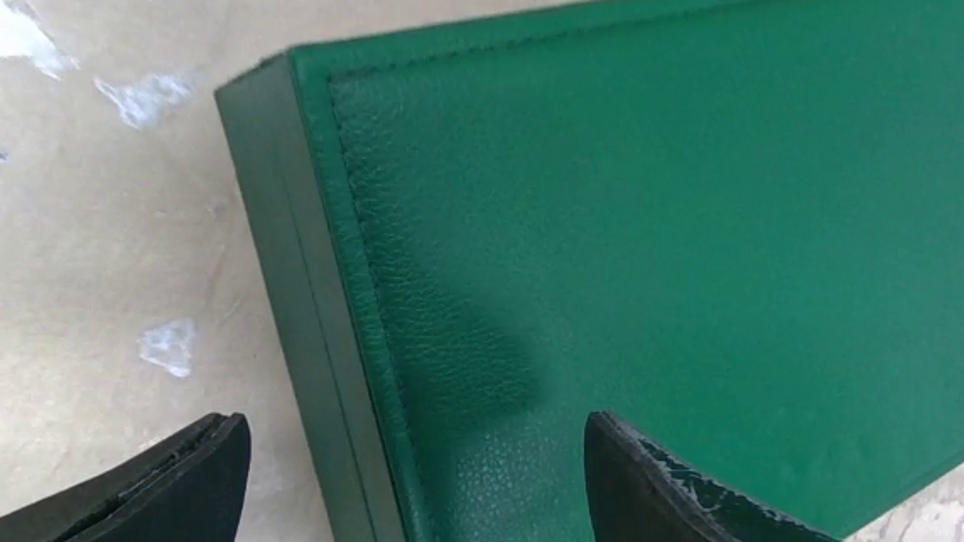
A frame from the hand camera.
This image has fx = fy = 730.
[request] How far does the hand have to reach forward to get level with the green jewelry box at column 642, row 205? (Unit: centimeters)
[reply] Approx. 4.7 cm.
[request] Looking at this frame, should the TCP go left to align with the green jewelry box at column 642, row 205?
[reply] No.
